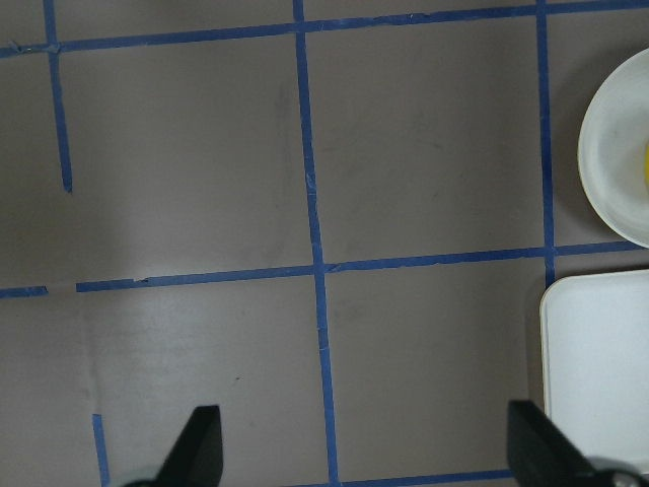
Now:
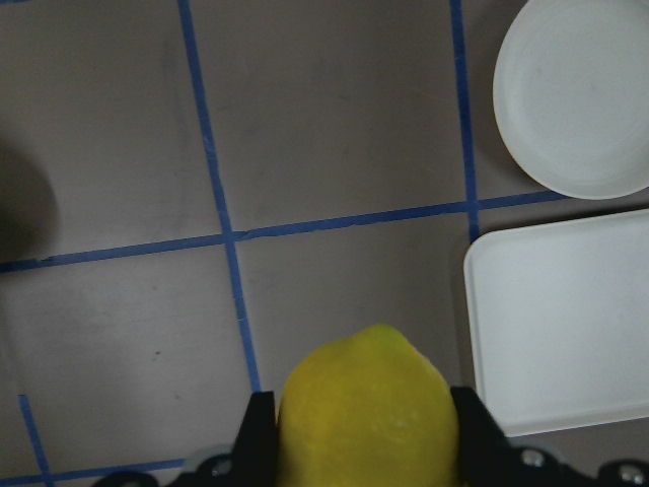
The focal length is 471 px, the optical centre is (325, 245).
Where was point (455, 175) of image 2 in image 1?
[535, 222]
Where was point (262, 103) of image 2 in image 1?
[362, 147]
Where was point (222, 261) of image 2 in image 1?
[311, 291]
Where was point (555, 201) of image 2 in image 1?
[625, 251]
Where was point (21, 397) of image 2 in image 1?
[97, 416]
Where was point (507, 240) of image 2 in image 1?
[581, 286]
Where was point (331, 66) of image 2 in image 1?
[428, 117]
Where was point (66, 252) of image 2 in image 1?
[163, 274]
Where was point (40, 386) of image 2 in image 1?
[117, 406]
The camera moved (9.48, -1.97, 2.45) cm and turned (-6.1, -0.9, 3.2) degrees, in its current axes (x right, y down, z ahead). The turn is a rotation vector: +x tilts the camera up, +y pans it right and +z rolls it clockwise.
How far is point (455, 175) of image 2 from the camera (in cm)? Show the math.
In image 1: (535, 222)
Lens distortion: small
Corrected for the turn = (535, 222) rotated by (6.1, 0.9, -3.2) degrees = (544, 159)
Shift in x = 544 - 455 = 89 px
Pixels from centre = 544 - 325 = 219 px
Depth = (focal length * move right - pixels from centre * move ahead) / shift = (471 * 9.48 - 219 * 2.45) / 89 = (4465.08 - 536.55) / 89 = 3928.53 / 89 = 44.1 cm
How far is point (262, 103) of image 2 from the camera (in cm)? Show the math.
In image 1: (362, 147)
Lens distortion: small
Corrected for the turn = (362, 147) rotated by (6.1, 0.9, -3.2) degrees = (364, 91)
Shift in x = 364 - 262 = 102 px
Pixels from centre = 364 - 325 = 39 px
Depth = (focal length * move right - pixels from centre * move ahead) / shift = (471 * 9.48 - 39 * 2.45) / 102 = (4465.08 - 95.55) / 102 = 4369.53 / 102 = 42.8 cm
